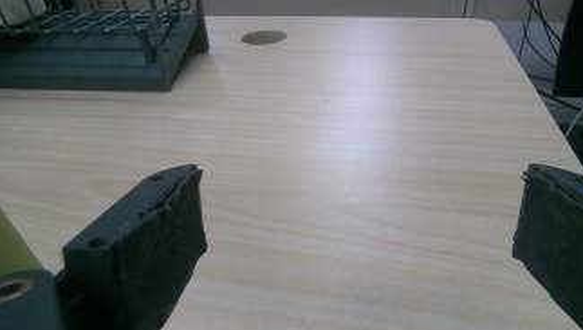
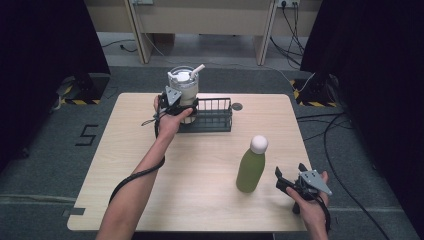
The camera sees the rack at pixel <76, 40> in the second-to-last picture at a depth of 14.5 in.
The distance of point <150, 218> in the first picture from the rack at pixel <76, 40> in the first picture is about 14.2 in.
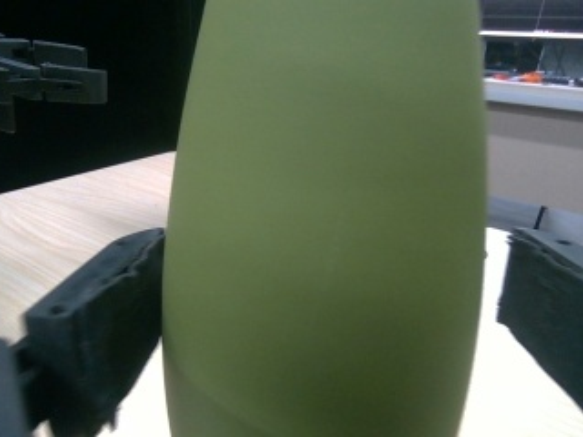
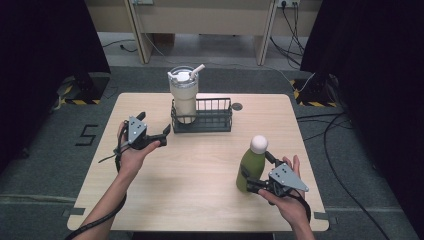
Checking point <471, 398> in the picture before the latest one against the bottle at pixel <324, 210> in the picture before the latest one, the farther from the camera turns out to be point <471, 398> in the picture before the latest one.
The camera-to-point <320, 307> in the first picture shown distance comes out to 6.1 in.
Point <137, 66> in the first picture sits 13.1 in from the camera.
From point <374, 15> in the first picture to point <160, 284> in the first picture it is 63.5 in.
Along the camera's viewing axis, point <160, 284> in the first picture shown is 3.0 in out.
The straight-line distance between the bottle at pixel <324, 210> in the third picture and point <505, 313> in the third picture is 2.6 in.
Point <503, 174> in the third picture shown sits 58.3 in from the camera.
